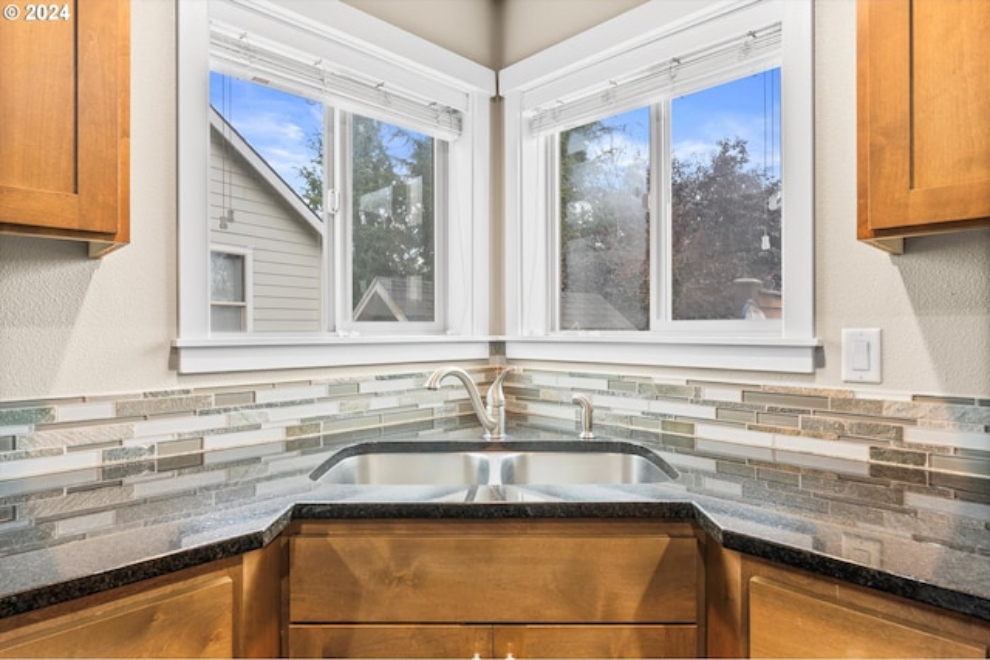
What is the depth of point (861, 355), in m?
1.388
